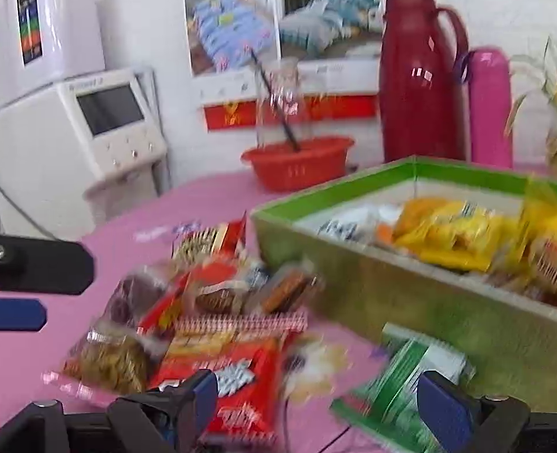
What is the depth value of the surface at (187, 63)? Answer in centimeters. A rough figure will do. 86 centimeters
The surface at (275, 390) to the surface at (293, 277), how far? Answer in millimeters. 89 millimeters
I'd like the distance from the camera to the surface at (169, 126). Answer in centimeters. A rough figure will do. 93 centimeters
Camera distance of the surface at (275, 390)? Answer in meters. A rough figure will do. 0.22 meters
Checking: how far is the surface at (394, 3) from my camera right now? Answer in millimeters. 582 millimeters
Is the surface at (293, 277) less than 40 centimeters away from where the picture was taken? Yes
